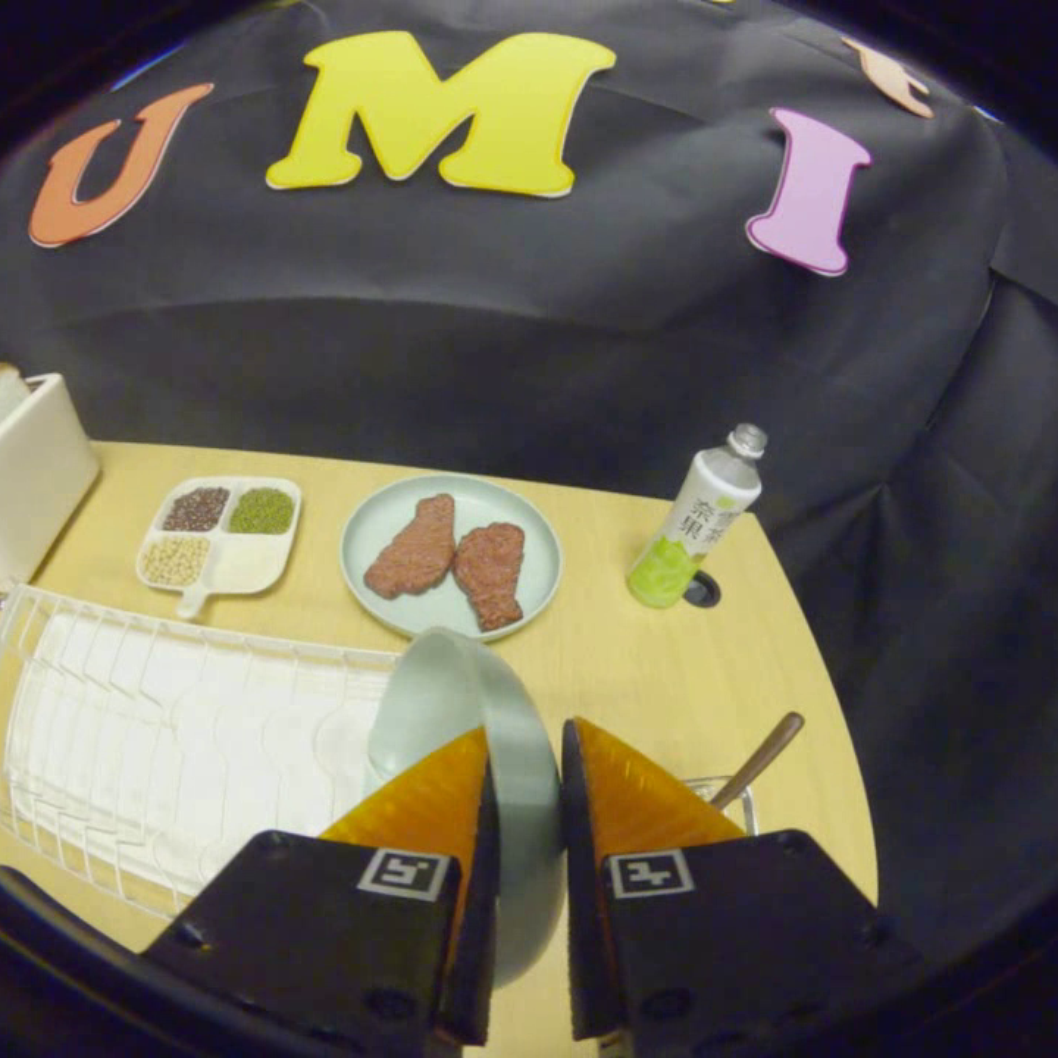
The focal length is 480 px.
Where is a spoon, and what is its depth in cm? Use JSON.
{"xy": [789, 725], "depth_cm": 21.9}
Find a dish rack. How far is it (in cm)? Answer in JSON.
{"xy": [207, 769], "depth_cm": 23.7}
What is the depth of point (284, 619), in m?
0.36
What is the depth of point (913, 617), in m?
0.63
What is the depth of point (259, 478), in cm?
47.6
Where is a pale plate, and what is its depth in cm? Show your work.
Location: (488, 504)
Opposite edges: (341, 549), (562, 563)
Size in pixels = √((562 − 341)² + (563 − 549)²) = 221 px
Actual size ≈ 21.4 cm
Depth = focal length × actual size ÷ size in pixels = 480 × 21.4 ÷ 221 = 46.5 cm
